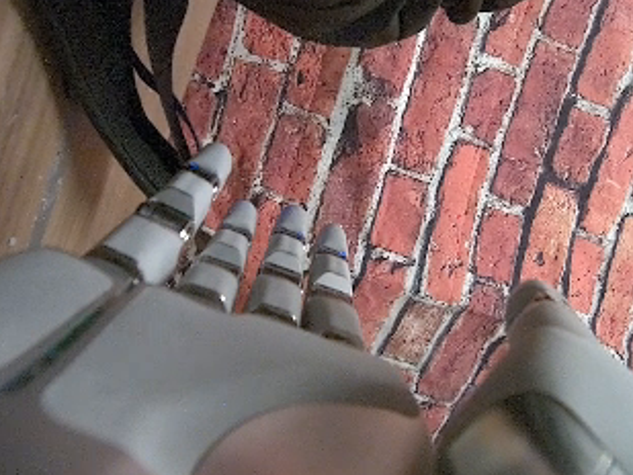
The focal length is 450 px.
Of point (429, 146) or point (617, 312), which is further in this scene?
point (617, 312)

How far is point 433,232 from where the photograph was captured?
0.545m

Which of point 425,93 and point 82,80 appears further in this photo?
point 425,93

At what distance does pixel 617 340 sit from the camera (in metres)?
0.626

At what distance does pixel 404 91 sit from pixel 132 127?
0.343m

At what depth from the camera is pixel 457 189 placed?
549mm

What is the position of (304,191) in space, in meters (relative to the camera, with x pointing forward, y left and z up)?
(0.522, 0.013, 0.050)

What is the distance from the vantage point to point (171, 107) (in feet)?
0.921

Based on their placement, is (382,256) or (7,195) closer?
(7,195)

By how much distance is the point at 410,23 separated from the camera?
0.207 metres

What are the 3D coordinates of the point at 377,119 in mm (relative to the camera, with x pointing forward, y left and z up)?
(517, -72, 127)

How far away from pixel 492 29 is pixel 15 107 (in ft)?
1.662

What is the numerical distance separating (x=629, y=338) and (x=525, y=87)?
14.22 inches

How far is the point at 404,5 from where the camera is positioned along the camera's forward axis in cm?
18.8

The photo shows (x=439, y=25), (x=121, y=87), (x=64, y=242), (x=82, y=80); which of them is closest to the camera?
(x=82, y=80)

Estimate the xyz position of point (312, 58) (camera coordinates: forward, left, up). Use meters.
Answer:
(0.507, 0.004, 0.189)

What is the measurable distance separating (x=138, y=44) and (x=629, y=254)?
0.643 m

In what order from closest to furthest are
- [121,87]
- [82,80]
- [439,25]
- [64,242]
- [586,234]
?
[82,80] < [121,87] < [64,242] < [439,25] < [586,234]

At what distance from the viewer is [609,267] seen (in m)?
0.604

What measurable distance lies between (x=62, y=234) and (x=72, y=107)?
9.5 centimetres

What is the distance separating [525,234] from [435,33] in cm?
25.9

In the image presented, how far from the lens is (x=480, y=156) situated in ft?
1.807

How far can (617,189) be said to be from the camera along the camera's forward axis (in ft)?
1.920
